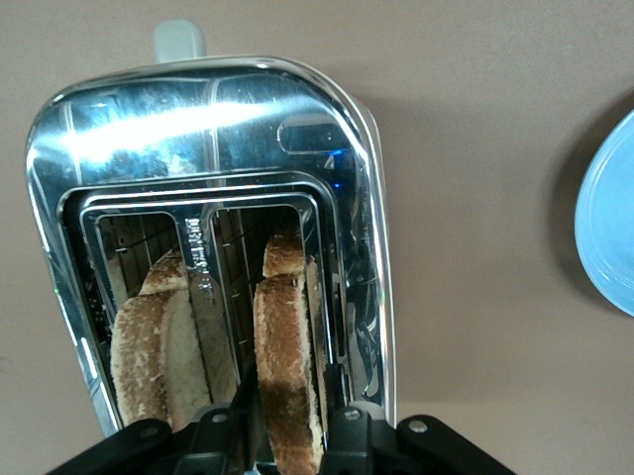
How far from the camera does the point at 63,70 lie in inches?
13.00

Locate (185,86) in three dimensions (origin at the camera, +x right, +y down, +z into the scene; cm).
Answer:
(-4.9, -5.6, 13.9)

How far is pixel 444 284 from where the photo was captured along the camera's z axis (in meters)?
0.341

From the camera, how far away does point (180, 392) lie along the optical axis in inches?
5.92

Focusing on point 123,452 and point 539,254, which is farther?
point 539,254

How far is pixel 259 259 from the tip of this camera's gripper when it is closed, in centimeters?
6.5

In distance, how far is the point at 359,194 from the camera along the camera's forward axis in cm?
14.5

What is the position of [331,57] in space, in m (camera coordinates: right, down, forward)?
(0.009, -0.144, 0.298)

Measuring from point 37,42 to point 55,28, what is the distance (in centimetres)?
2.2

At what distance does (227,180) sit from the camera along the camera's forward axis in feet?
0.478

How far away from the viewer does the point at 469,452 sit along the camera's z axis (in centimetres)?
9.7

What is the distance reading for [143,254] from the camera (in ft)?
0.598

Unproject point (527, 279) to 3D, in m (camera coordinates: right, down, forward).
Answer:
(0.178, 0.033, 0.328)

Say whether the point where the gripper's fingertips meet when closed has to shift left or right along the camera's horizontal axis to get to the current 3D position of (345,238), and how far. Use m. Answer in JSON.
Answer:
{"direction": "right", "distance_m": 0.020}

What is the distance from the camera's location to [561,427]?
14.47 inches

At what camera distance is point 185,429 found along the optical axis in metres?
0.119

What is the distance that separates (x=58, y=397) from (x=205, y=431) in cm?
45.1

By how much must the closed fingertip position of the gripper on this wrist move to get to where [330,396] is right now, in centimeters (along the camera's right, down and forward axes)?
(1.5, 0.4, -0.1)

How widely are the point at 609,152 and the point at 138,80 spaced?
308 millimetres

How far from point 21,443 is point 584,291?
0.655 metres

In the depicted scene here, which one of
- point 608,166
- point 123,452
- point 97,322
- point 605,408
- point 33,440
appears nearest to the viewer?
point 123,452

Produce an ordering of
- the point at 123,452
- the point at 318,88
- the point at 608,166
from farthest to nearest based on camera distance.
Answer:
the point at 608,166 → the point at 318,88 → the point at 123,452

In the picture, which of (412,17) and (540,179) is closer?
(412,17)

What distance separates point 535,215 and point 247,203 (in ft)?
0.855

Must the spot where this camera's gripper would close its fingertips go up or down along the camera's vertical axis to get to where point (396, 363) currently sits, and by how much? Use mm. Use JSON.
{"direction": "down", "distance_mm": 56}

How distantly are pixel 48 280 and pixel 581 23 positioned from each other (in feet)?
1.717

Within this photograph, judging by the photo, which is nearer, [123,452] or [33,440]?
[123,452]
